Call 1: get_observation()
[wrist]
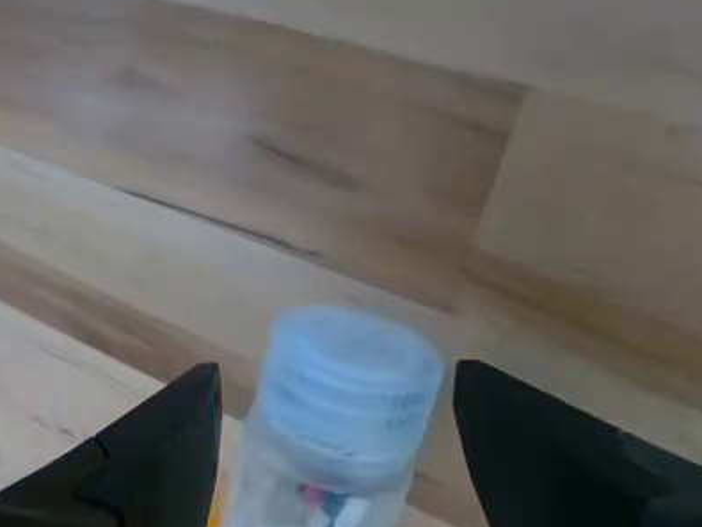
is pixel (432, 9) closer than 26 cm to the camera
yes
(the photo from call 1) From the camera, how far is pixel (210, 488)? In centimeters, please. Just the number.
9
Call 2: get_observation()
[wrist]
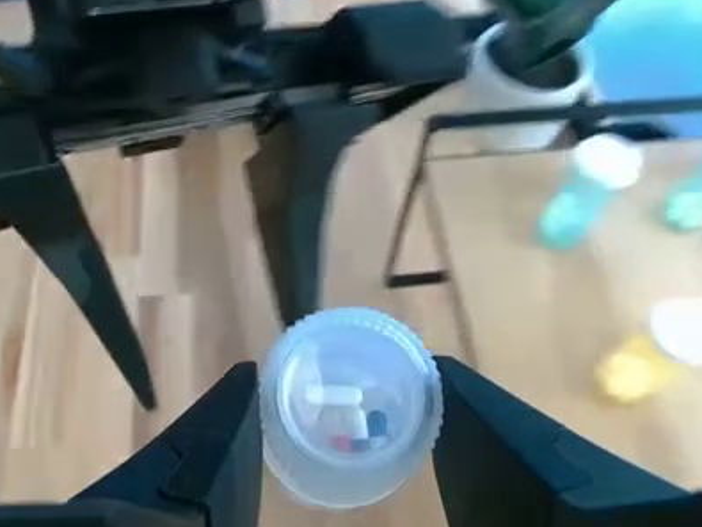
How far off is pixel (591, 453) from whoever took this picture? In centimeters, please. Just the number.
7
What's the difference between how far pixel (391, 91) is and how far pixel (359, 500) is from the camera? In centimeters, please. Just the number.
9
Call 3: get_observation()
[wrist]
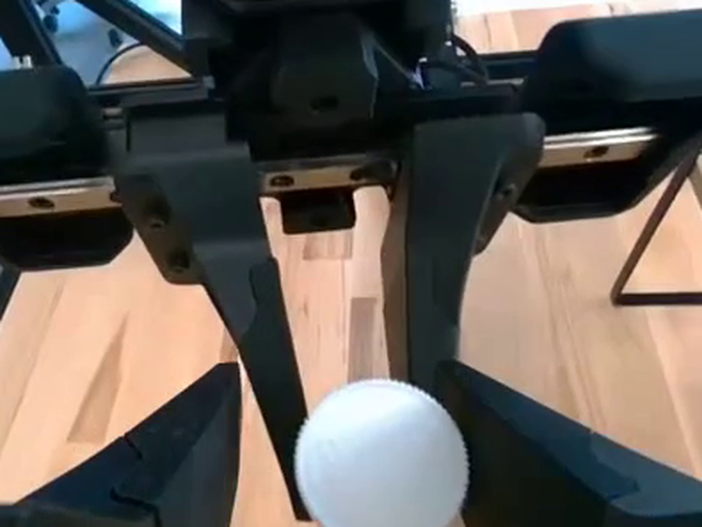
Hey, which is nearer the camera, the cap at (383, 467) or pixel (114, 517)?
pixel (114, 517)
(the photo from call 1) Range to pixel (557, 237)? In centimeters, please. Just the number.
10
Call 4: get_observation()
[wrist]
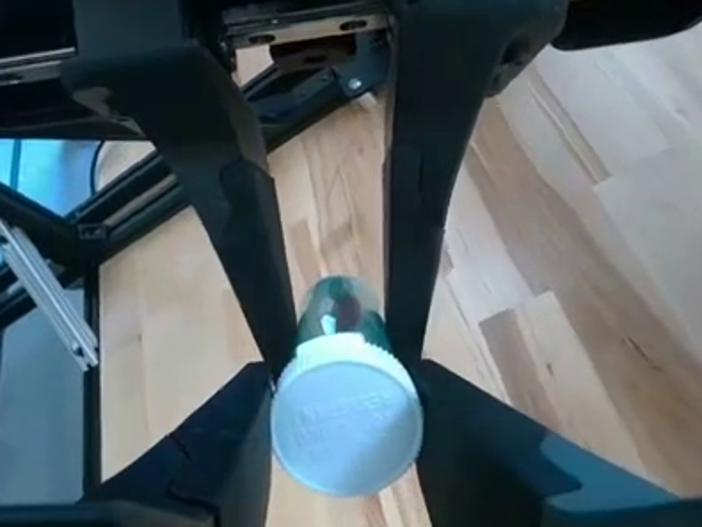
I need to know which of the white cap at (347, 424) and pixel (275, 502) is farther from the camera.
pixel (275, 502)
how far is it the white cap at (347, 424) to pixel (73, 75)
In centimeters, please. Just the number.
8
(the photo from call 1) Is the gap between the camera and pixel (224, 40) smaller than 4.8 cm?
no
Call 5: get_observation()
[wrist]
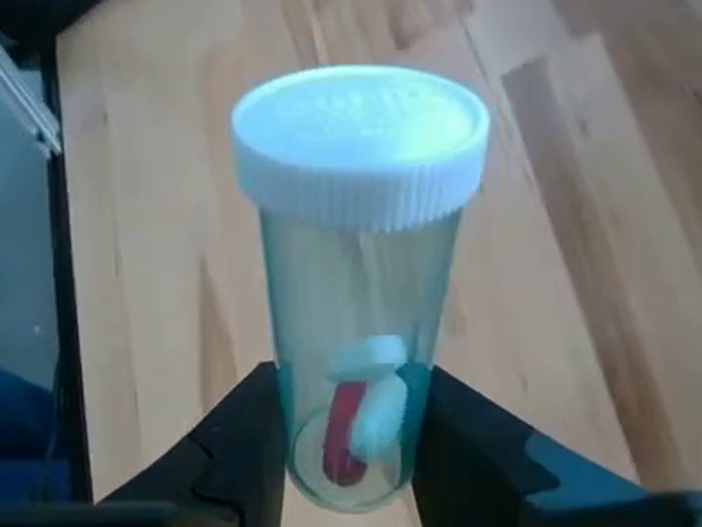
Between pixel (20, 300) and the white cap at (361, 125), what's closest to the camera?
white cap at (361, 125)
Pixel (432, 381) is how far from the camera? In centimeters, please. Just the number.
9
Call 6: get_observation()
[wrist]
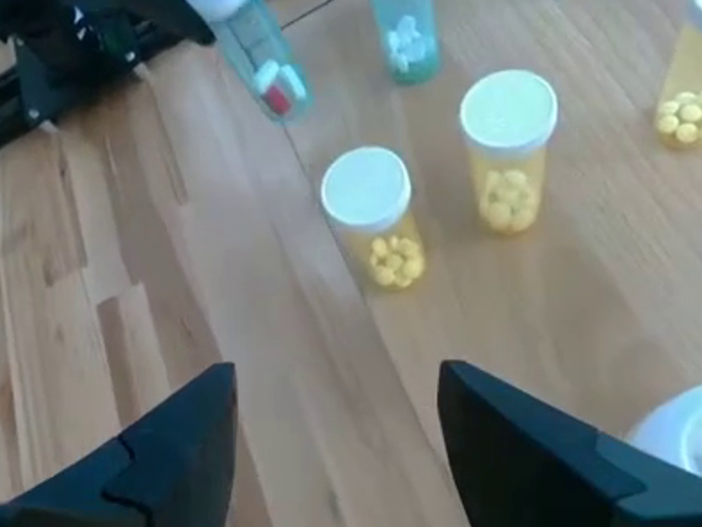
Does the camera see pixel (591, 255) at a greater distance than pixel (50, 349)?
no
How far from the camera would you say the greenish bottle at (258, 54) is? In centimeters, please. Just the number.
24
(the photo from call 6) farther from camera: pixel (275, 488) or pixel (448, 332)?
pixel (275, 488)
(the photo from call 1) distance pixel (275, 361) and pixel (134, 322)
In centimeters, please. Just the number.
4
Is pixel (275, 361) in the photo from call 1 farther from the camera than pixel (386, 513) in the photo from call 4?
no
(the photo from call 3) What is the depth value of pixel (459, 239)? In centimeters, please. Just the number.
13
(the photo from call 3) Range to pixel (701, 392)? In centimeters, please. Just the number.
41
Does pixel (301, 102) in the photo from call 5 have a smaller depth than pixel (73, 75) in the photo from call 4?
yes
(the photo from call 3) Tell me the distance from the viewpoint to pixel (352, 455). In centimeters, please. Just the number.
9
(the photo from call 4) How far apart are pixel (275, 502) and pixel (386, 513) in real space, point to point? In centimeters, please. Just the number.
7
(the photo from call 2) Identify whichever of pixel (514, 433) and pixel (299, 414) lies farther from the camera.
pixel (299, 414)
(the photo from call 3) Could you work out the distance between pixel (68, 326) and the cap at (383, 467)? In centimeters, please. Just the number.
46
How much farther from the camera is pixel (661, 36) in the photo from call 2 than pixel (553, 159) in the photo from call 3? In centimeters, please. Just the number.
186
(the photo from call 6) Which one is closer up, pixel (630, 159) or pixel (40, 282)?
pixel (630, 159)
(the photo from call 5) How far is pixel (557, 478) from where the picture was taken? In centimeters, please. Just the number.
6
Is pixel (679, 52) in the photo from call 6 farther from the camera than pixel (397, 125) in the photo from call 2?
no
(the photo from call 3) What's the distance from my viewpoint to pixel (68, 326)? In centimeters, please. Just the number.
48
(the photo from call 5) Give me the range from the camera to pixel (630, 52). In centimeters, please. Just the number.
26
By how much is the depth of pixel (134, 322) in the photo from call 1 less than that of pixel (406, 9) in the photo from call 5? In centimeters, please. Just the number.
18
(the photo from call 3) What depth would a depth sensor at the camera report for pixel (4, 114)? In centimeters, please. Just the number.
12
